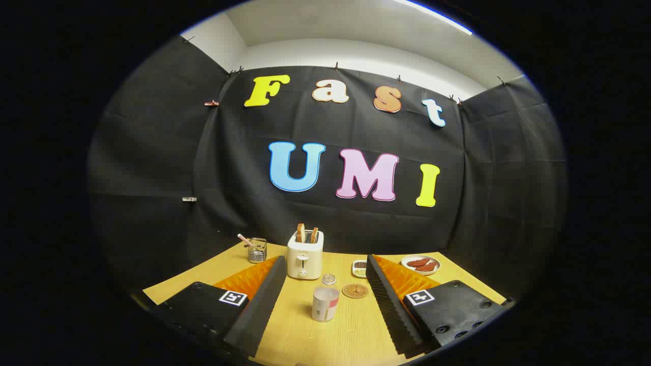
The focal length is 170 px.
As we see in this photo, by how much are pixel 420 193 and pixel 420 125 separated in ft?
1.79

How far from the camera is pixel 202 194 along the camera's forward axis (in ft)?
2.62

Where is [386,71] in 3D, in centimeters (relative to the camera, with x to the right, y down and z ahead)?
(47.4, -114.0, 98.7)

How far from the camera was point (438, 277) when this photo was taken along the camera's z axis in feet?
1.65

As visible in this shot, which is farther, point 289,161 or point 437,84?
point 437,84

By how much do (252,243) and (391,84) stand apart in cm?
144.5

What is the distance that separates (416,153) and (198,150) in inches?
54.71

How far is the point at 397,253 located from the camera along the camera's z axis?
0.92 m

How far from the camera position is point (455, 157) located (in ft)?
3.18

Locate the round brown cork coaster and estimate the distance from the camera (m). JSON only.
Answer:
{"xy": [355, 290], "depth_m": 0.459}

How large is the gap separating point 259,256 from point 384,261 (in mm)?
615

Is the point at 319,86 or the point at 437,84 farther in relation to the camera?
the point at 437,84

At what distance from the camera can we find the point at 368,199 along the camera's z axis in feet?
2.96

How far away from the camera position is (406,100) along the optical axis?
3.147 feet

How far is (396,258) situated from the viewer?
29.06 inches

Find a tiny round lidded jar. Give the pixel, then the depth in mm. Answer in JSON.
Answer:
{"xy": [329, 278], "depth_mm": 300}

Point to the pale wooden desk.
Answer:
[351,335]

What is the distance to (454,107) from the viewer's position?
100.5cm

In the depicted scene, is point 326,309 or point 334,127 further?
point 334,127

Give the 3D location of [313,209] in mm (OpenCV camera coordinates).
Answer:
(-92, 118, 878)
